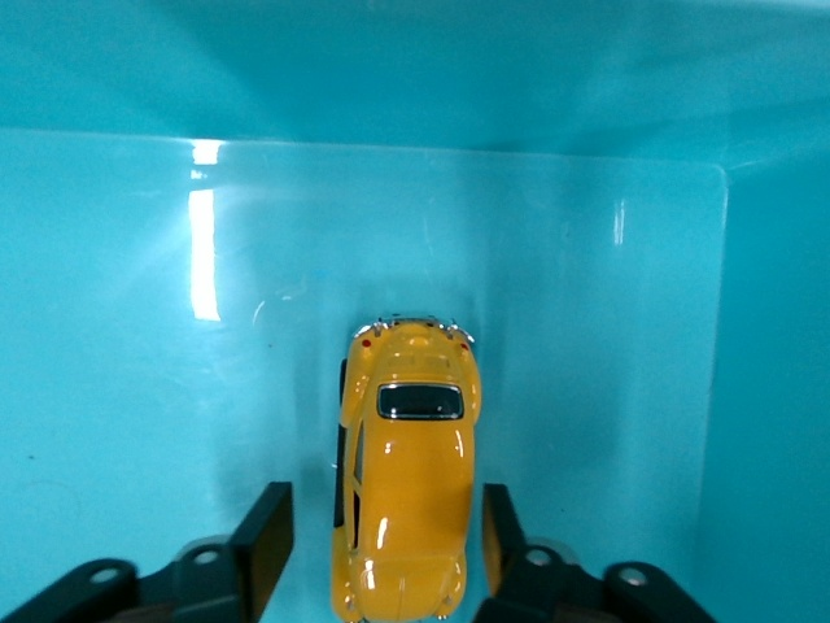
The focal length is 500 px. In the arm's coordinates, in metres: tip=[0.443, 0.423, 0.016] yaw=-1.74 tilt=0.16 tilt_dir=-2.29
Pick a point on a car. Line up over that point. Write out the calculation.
Car: pixel (406, 480)
Spot straight below the gripper: (387, 507)
Error right in the picture ≈ 0.004 m
Error up in the picture ≈ 0.018 m
Picture right, in the arm's axes = (cos(yaw), sin(yaw)) = (cos(-1.74), sin(-1.74)) = (-0.168, -0.986)
Picture up, in the arm's axes = (-sin(yaw), cos(yaw)) = (0.986, -0.168)
Move = error right × picture right + error up × picture up = 0.004 × (-0.168, -0.986) + 0.018 × (0.986, -0.168) = (0.017, -0.007) m
Goal = tip + move = (0.443, 0.423) + (0.017, -0.007) = (0.460, 0.416) m
Length of the move = √(0.017² + (-0.007)²) = 0.018 m
Lined up to begin with (within 0.02 m)? 0.018 < 0.02, so yes
